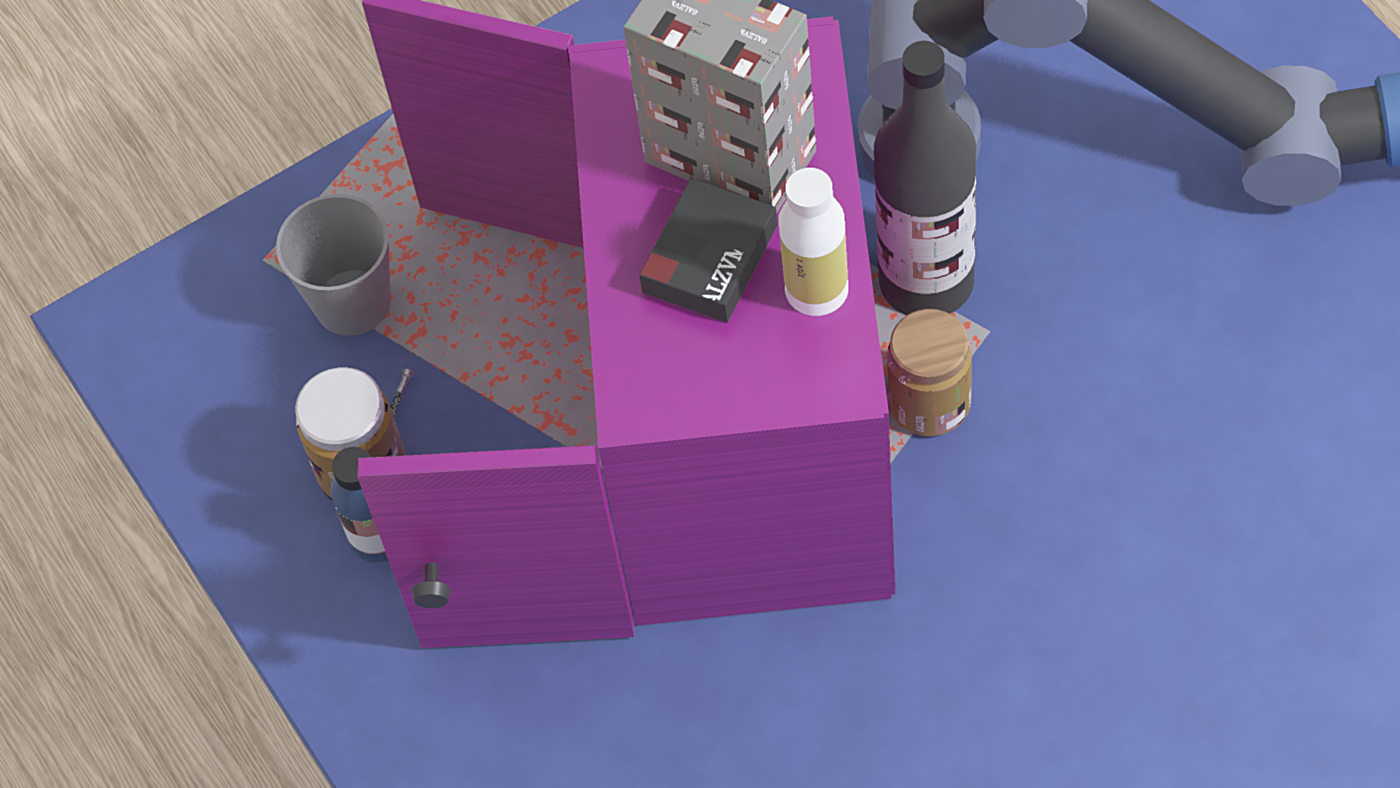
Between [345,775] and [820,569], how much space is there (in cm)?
38.3

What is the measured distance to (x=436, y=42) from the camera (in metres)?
2.233

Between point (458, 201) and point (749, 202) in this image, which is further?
point (458, 201)

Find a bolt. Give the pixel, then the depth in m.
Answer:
[401, 388], 2.378 m

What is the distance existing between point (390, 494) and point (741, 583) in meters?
0.304

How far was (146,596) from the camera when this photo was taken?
130.99 inches

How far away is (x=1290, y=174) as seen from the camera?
2337 millimetres

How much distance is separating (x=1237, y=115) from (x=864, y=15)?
0.366 meters

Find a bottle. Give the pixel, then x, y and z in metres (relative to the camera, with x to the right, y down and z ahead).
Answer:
[925, 192], at (0.166, -0.148, 2.220)

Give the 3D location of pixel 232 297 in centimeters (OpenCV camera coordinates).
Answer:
(-37.8, -7.8, 244.1)

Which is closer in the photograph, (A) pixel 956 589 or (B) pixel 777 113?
(B) pixel 777 113

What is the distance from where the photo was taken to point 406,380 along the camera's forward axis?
7.815 feet

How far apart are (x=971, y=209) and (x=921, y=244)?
0.046 meters

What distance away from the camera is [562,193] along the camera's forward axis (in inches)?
93.20

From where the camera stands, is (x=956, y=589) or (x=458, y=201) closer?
(x=956, y=589)

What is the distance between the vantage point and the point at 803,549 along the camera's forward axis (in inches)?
85.87

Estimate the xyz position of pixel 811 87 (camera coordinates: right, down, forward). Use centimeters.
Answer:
(7.6, -20.9, 205.7)

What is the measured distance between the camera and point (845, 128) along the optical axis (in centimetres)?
213.3

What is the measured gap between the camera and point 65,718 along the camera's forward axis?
3.263m
